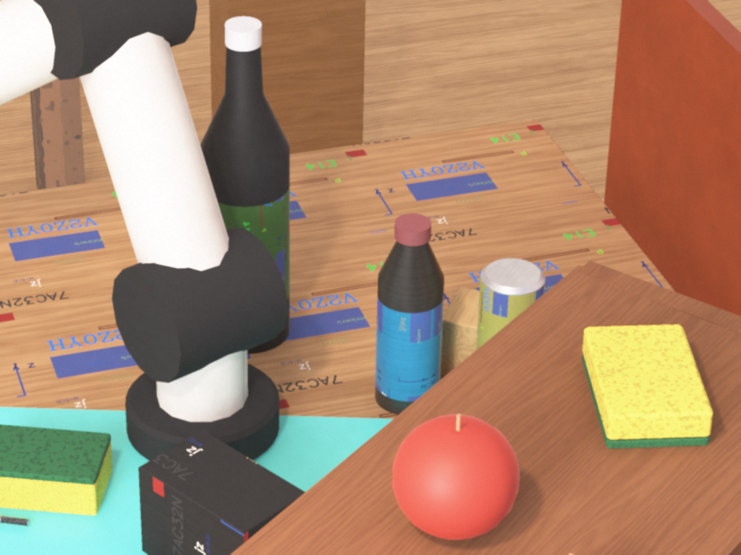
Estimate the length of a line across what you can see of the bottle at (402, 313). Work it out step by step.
Actual size ~ 5.4 cm
Opposite edges: (377, 312), (442, 315)
Apparent size = sqrt((442 - 377)**2 + (315 - 312)**2) = 65 px
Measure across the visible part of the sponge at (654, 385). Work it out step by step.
Actual size ~ 6.9 cm
Opposite edges: (590, 388), (703, 384)
Apparent size = sqrt((703 - 590)**2 + (388 - 384)**2) = 113 px
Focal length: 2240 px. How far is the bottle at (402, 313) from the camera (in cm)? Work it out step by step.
Distance from the camera = focal length * actual size / apparent size = 2240 * 5.4 / 65 = 186.1 cm
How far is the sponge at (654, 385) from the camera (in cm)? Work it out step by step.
Distance from the camera = focal length * actual size / apparent size = 2240 * 6.9 / 113 = 136.8 cm
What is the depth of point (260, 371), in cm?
187.2
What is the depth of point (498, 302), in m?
1.812
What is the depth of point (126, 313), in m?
1.784
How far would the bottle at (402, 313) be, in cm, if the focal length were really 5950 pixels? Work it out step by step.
Distance from the camera = focal length * actual size / apparent size = 5950 * 5.4 / 65 = 494.3 cm
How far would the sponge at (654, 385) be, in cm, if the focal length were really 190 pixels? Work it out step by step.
Distance from the camera = focal length * actual size / apparent size = 190 * 6.9 / 113 = 11.6 cm
